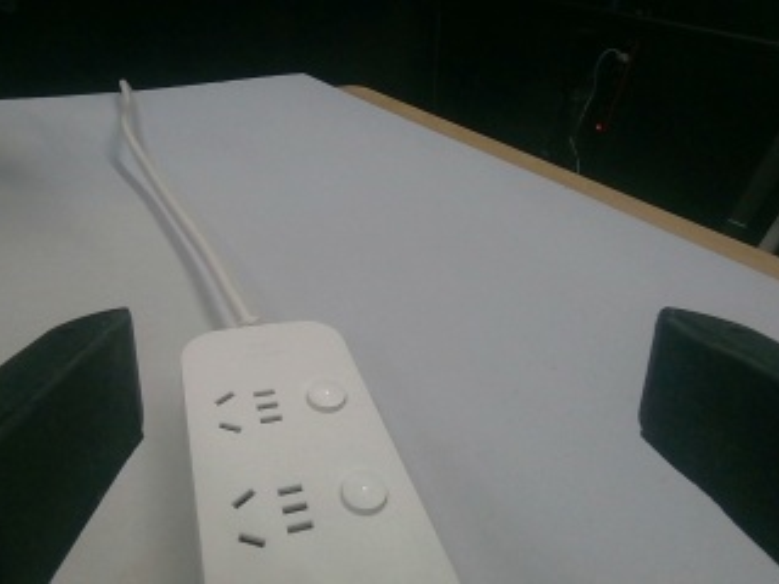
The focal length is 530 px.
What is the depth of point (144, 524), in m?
0.182
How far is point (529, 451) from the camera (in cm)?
22.7
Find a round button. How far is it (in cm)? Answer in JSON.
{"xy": [363, 492], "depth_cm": 16.6}
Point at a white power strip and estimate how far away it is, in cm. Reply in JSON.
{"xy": [310, 507], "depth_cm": 16.1}
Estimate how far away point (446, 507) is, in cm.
20.1
